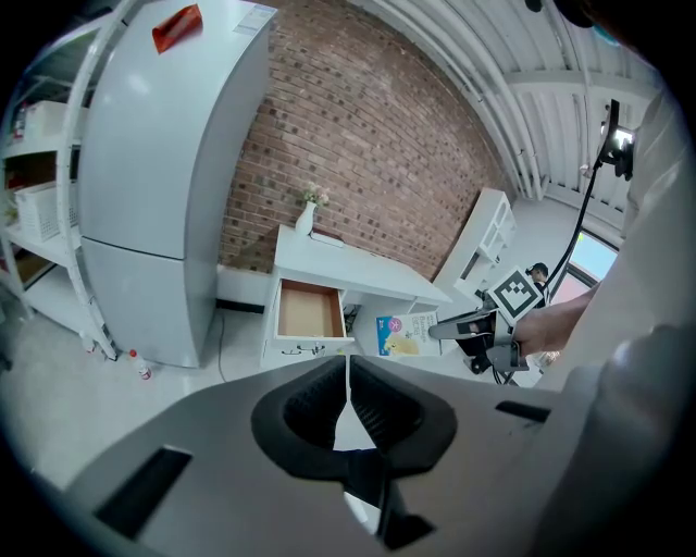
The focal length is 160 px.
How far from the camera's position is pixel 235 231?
994 millimetres

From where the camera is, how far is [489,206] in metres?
1.519

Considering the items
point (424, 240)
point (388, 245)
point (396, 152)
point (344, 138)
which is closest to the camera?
point (344, 138)

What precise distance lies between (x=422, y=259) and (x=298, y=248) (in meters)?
1.554

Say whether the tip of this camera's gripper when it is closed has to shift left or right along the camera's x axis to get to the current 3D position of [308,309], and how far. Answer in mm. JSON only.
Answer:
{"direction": "left", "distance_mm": 226}

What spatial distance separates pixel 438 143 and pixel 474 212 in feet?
3.265

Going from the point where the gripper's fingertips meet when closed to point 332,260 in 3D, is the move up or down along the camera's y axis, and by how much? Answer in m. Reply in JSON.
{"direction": "up", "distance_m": 0.143}

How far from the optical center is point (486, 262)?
2.166m

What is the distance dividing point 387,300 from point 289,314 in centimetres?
83.4

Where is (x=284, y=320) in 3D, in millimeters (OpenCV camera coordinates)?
(-305, 198, 710)

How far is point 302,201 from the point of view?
1077 millimetres

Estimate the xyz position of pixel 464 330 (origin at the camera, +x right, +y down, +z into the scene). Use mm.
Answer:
(189, 88, 233)

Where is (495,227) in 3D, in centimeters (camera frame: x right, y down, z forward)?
(183.1, -62.8, 164.1)

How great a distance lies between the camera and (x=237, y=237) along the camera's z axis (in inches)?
40.19

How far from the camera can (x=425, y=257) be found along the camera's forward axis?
1878mm

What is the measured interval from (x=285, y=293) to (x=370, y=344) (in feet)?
3.080

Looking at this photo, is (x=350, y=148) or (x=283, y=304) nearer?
(x=283, y=304)

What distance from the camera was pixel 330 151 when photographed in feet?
3.156

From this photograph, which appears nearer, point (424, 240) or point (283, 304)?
point (283, 304)

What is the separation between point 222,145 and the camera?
1.471 ft

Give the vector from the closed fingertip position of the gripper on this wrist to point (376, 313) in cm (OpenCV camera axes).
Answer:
(22.0, 26.9, 130.5)

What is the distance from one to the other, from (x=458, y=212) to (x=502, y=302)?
205.7 centimetres

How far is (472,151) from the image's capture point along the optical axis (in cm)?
133.8

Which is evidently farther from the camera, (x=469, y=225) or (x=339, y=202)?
(x=469, y=225)

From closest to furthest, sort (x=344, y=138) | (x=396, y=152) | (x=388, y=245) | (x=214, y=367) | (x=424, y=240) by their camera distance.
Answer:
(x=214, y=367) < (x=344, y=138) < (x=396, y=152) < (x=388, y=245) < (x=424, y=240)

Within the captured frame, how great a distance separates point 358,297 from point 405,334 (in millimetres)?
1252

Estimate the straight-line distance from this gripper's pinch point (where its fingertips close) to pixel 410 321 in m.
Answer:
0.231
